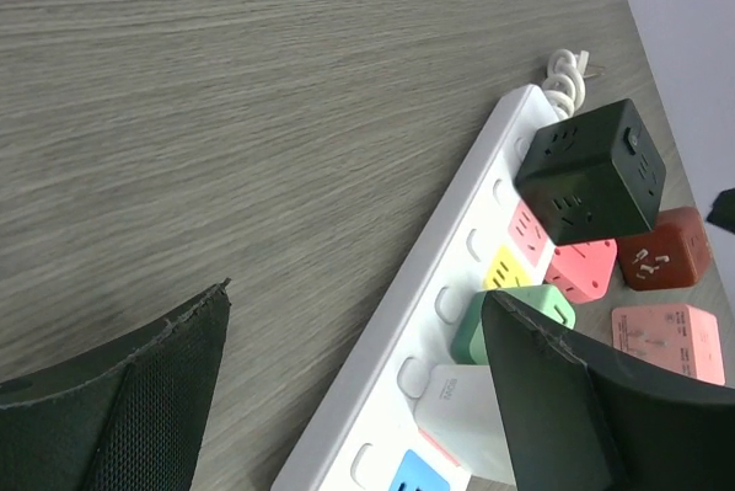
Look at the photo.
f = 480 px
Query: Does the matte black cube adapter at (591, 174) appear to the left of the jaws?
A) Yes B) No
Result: B
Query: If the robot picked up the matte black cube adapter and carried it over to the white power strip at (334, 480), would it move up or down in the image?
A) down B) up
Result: A
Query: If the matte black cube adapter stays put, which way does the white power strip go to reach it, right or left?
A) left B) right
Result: B
